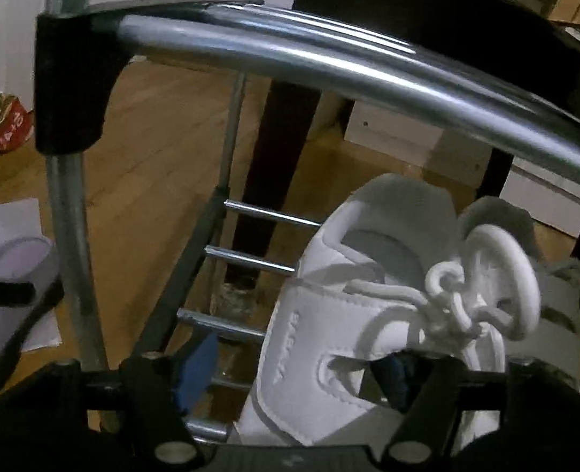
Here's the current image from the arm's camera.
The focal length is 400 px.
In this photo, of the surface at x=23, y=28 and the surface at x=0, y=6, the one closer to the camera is the surface at x=0, y=6.
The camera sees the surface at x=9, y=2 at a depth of 26 inches.
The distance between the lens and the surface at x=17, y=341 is 12 inches.
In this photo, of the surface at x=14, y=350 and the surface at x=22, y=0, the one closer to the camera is the surface at x=14, y=350.
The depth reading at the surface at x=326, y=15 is 11 inches.
